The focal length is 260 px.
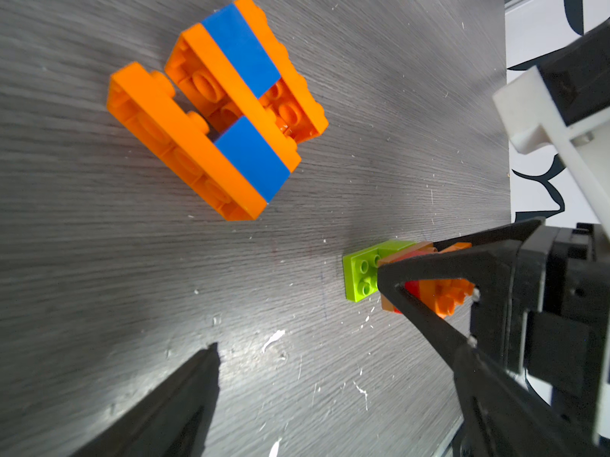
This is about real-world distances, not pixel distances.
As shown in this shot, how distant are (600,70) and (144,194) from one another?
0.612 feet

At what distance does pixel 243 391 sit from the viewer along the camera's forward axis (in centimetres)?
14.5

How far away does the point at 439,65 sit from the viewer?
0.30 metres

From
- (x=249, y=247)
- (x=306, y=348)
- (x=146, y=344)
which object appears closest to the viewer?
(x=146, y=344)

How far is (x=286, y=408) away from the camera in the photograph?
16.2cm

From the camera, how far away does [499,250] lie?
9.3 centimetres

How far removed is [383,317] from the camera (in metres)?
0.22

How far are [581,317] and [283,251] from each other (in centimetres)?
13.4

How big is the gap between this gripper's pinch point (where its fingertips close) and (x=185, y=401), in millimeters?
48

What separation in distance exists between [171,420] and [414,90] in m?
0.31

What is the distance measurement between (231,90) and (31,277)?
3.71 inches

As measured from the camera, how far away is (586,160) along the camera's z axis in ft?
0.30

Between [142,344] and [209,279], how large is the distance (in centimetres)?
3.5

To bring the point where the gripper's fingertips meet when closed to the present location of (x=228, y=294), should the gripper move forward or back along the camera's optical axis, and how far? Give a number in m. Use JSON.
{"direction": "forward", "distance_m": 0.044}

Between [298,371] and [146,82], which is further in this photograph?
[298,371]

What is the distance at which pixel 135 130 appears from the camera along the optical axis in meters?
0.11

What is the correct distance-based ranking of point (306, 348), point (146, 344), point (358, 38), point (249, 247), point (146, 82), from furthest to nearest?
point (358, 38), point (306, 348), point (249, 247), point (146, 344), point (146, 82)

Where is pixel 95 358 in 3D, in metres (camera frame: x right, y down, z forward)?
(-0.080, 0.047, 0.109)

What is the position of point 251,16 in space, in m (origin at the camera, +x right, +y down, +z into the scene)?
(-0.023, -0.088, 0.113)

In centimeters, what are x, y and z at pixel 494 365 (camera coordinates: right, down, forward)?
(6.0, 4.0, 7.6)

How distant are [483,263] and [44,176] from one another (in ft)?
0.55

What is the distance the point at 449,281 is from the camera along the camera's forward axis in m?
0.14

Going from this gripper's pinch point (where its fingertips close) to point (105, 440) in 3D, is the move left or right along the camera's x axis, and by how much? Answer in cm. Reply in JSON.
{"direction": "left", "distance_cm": 5.4}

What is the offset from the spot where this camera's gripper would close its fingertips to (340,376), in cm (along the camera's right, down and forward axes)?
(1.7, 5.4, 9.4)

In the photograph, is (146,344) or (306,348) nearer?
(146,344)

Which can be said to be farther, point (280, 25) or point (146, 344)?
point (280, 25)

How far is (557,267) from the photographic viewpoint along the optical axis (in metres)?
0.09
